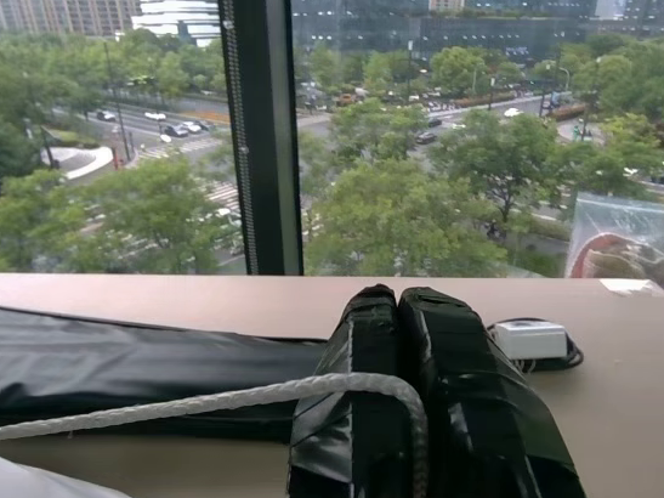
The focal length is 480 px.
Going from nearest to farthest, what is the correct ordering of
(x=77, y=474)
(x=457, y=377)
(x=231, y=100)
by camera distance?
1. (x=457, y=377)
2. (x=77, y=474)
3. (x=231, y=100)

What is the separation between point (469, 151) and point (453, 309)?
95.2 cm

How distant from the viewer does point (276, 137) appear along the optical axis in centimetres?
83.8

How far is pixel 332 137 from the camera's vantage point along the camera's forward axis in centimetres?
97.4

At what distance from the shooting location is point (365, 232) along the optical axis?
103.9 centimetres

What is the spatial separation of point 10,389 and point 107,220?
29.96 inches

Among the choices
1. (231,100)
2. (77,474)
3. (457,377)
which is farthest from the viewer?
(231,100)

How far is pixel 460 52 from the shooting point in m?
0.911

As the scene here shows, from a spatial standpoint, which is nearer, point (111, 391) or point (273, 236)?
point (111, 391)

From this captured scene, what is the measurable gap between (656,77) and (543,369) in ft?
2.629

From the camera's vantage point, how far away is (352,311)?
7.9cm

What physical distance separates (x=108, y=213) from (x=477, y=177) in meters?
0.786

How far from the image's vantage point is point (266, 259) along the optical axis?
36.66 inches

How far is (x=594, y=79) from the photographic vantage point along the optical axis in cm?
91.8

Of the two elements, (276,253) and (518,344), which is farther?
(276,253)

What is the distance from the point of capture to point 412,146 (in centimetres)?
97.3

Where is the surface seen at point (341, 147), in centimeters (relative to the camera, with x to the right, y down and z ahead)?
(2.1, -20.5, 98.0)

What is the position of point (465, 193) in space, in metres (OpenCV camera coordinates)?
(0.281, -0.115, 0.999)

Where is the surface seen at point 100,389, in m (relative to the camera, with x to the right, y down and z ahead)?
(-0.169, 0.103, 0.352)

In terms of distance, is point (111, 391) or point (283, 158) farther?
point (283, 158)

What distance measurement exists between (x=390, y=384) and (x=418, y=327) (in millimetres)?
16

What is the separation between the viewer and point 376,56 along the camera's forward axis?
916mm

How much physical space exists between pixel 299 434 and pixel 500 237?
3.397 feet
